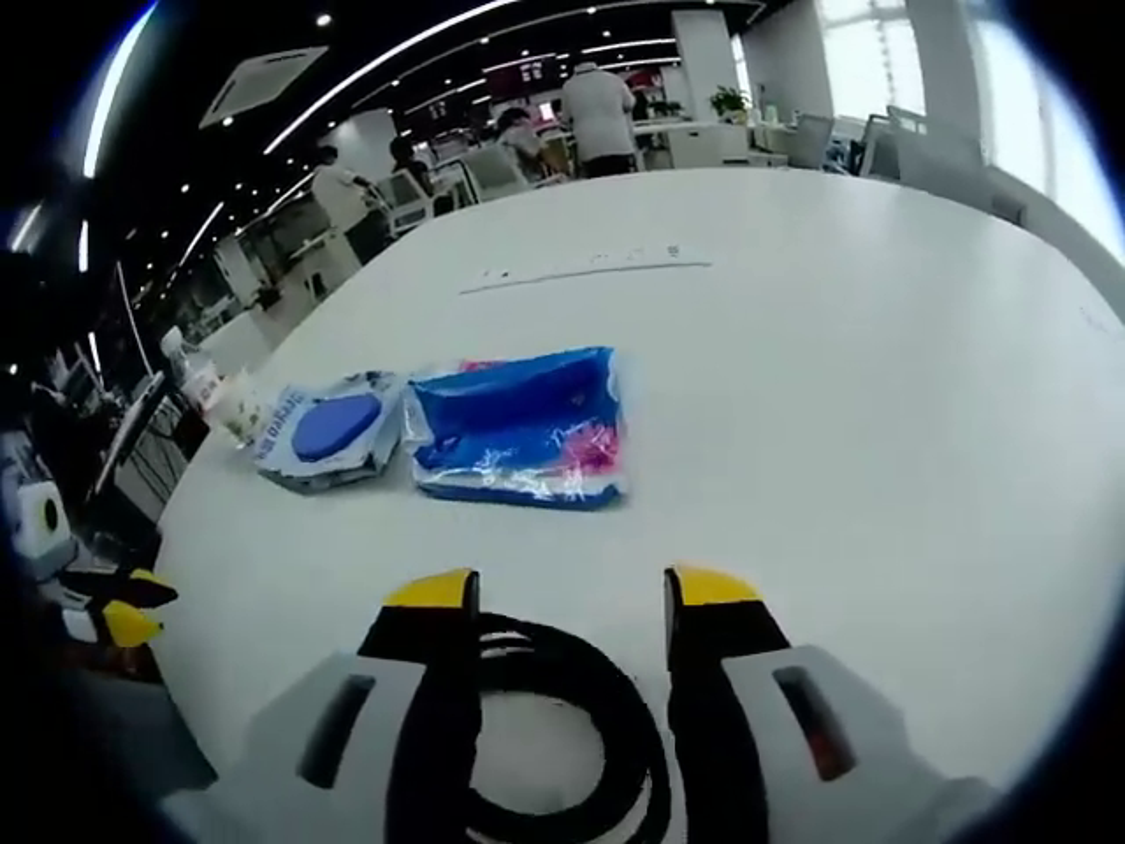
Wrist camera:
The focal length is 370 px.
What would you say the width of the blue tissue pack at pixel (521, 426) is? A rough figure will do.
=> 8 centimetres
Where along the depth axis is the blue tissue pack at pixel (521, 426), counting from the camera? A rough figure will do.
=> 21 centimetres
